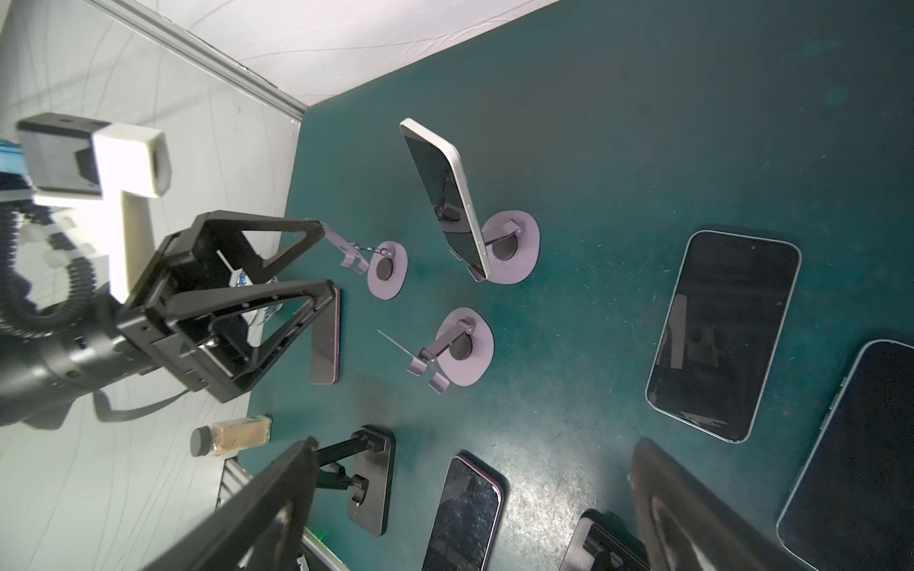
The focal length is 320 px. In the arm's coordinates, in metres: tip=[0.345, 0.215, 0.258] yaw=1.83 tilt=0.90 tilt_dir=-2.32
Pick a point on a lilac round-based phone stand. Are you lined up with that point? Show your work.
Lilac round-based phone stand: at (464, 371)
Going straight down, the gripper lands at: (620, 399)
Offset right in the image: about -0.169 m
Offset up in the image: about 0.021 m
Image right, in the arm's axes = (cos(yaw), sin(yaw)) = (cos(1.83), sin(1.83)) = (-0.256, 0.967)
Image up, in the arm's axes = (-sin(yaw), cos(yaw)) = (-0.967, -0.256)
Move = offset right * image right + offset up * image up = -0.169 * (-0.256, 0.967) + 0.021 * (-0.967, -0.256) = (0.023, -0.169) m
New position = tip + move = (0.345, 0.215) + (0.023, -0.169) = (0.368, 0.046) m
Length of the move = sqrt(0.023^2 + (-0.169)^2) = 0.171 m
Lined up (within 0.02 m)? 0.171 >= 0.02, so no
